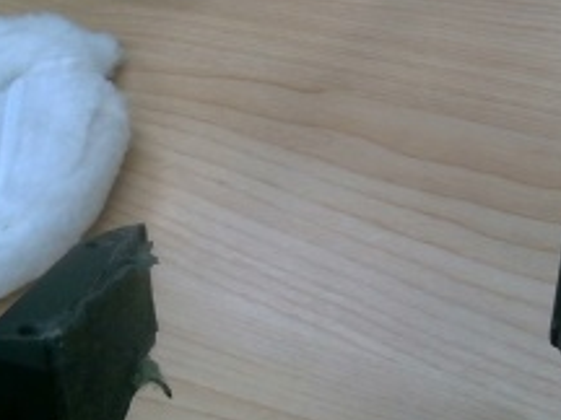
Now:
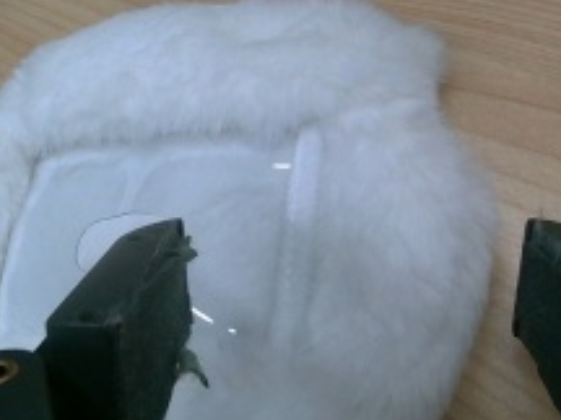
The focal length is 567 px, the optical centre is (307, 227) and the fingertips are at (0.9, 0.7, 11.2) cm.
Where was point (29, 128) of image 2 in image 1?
out of view
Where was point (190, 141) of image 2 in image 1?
out of view
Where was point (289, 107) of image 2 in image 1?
[4, 65]
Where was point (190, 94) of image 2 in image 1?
out of view
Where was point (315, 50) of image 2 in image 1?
[19, 34]
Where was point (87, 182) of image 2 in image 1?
out of view
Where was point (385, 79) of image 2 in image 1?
[58, 47]
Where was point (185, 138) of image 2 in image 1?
out of view
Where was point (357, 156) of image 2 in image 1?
[40, 85]
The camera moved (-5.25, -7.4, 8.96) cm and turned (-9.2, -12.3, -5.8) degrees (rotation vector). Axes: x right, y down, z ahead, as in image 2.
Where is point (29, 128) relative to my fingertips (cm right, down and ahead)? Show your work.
Match in image 1: out of view, so can't triangulate
Depth ~ 14.7 cm
Right of the camera = (x - centre x) * depth / focal length = (29 - 307) * 14.7 / 567 = -7.2 cm
Down from the camera = (y - centre y) * depth / focal length = (128 - 227) * 14.7 / 567 = -2.6 cm
Offset = (right, down, depth) - fingertips = (-7.2, -2.6, 14.7) - (0.9, 0.7, 11.2) = (-8.1, -3.3, 3.5) cm
Would the fingertips close on that exact spot? no
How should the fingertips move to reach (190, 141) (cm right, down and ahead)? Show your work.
Match in image 1: out of view, so can't triangulate
Depth ~ 13.0 cm
Right of the camera = (x - centre x) * depth / focal length = (190 - 307) * 13.0 / 567 = -2.7 cm
Down from the camera = (y - centre y) * depth / focal length = (141 - 227) * 13.0 / 567 = -2.0 cm
Offset = (right, down, depth) - fingertips = (-2.7, -2.0, 13.0) - (0.9, 0.7, 11.2) = (-3.6, -2.7, 1.8) cm
Would the fingertips close on that exact spot? no
